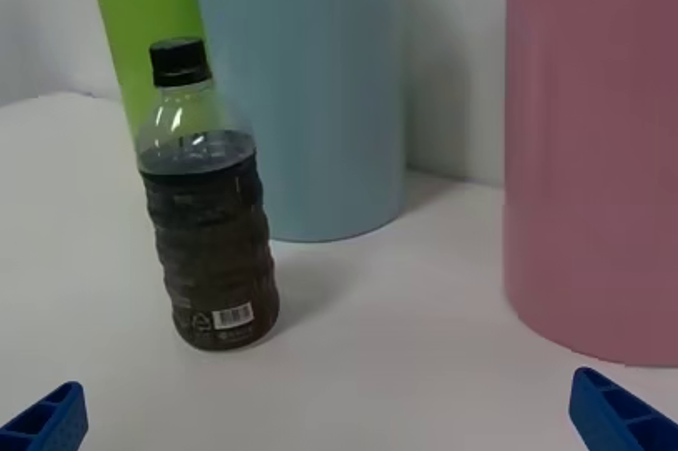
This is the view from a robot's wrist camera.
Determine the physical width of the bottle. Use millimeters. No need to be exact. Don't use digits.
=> sixty-four millimetres
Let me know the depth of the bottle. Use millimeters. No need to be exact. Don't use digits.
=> three hundred fifty-one millimetres
